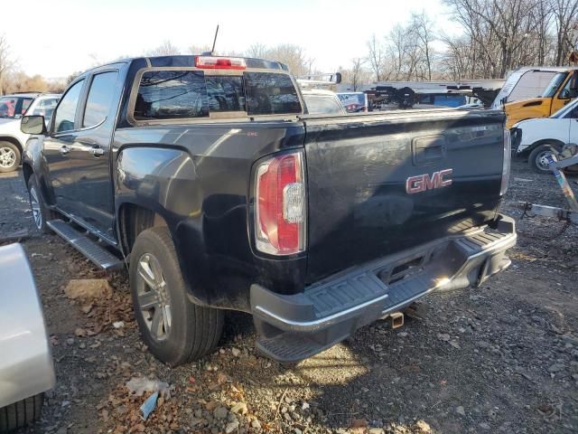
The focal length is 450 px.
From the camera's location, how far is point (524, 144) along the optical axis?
10961 millimetres

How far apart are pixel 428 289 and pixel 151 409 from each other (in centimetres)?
175

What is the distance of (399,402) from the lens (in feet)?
8.79

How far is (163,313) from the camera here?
2912 millimetres

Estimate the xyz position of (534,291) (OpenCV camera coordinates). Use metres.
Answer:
(2.24, 0.68, 4.11)

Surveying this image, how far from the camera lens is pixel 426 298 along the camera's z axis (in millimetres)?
3951

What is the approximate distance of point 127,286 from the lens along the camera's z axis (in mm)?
4301

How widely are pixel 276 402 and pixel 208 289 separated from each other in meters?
0.83

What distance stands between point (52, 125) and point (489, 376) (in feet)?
16.1

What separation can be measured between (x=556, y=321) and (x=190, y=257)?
2.94m

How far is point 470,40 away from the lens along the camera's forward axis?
3925 centimetres

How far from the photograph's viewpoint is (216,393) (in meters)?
2.73

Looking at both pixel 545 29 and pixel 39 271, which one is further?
pixel 545 29

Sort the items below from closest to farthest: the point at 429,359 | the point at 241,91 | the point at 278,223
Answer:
1. the point at 278,223
2. the point at 429,359
3. the point at 241,91

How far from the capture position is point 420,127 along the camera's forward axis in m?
2.55

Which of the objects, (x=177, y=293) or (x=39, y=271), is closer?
(x=177, y=293)

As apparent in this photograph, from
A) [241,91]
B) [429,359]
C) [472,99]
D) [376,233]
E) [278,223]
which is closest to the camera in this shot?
[278,223]

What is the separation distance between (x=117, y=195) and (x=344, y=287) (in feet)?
6.03

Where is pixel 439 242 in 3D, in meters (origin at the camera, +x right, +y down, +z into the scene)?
(0.96, 0.16, 2.87)

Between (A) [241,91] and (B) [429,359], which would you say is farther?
(A) [241,91]

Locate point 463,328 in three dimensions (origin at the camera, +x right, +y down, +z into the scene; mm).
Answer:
(1356, 865, 3488)

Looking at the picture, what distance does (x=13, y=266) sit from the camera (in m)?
2.27

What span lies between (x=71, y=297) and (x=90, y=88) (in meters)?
1.90
